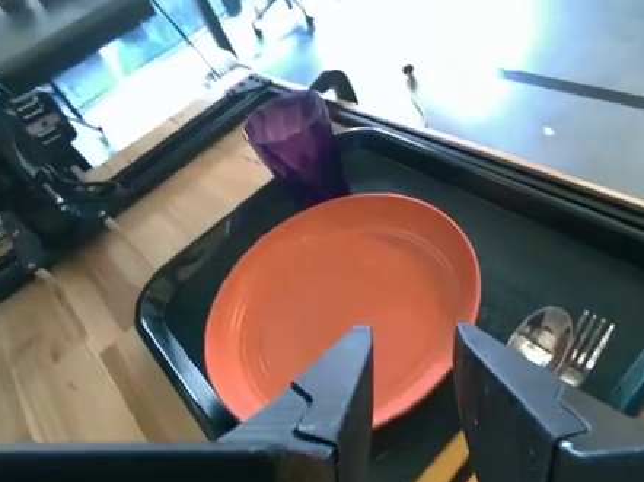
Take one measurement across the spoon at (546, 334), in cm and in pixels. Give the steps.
True span ~ 3.7 cm
Opposite edges: (522, 322), (568, 346)
Span in the image = sqrt((568 - 522)**2 + (346 - 322)**2) = 52 px
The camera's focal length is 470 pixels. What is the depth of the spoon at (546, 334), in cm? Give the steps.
Distance from the camera = focal length * true span / span in the image = 470 * 3.7 / 52 = 33.4 cm
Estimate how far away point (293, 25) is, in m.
3.250
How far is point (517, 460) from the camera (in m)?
0.071
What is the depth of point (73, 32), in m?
0.894
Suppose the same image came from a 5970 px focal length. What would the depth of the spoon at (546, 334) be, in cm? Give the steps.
Distance from the camera = focal length * true span / span in the image = 5970 * 3.7 / 52 = 424.8 cm
